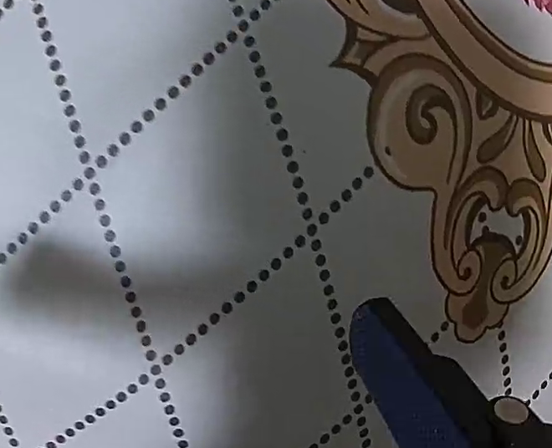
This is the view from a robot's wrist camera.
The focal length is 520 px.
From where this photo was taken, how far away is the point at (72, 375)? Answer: Approximately 0.151 m.
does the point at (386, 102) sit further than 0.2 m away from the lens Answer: No.
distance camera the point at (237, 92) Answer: Approximately 0.149 m.
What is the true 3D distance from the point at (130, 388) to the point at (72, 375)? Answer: Approximately 0.019 m.
